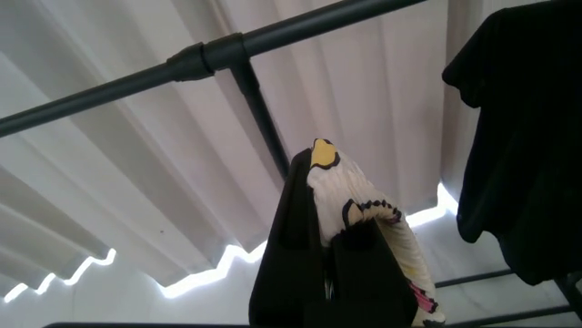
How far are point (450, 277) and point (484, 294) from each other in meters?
0.117

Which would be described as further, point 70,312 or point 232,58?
point 70,312

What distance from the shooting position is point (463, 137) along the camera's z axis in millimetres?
1046

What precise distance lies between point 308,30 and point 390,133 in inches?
30.72

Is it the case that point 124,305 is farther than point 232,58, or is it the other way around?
point 124,305

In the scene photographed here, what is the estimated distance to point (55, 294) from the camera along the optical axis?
155.6 centimetres

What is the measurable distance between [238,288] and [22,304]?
122.4 centimetres

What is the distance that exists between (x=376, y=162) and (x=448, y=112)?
0.983 ft

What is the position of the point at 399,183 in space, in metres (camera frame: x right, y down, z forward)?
(0.470, 0.083, 1.236)

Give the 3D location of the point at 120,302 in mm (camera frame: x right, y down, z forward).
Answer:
(-814, 677, 1438)

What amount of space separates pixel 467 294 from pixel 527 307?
0.588 feet

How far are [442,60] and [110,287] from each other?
5.785ft

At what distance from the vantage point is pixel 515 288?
1.057 m

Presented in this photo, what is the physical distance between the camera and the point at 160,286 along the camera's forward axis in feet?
4.724

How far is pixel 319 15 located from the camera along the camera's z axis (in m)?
0.324

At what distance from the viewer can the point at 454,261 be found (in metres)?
1.167

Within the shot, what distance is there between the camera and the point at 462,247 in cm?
118.4

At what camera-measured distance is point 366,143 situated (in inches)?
42.06

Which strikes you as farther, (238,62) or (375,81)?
(375,81)

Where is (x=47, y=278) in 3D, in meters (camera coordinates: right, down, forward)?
(-1.324, 0.635, 1.628)

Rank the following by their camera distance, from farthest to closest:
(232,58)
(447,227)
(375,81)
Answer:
(447,227) > (375,81) > (232,58)

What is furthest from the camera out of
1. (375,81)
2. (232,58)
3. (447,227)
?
(447,227)

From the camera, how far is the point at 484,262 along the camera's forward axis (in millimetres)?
1133
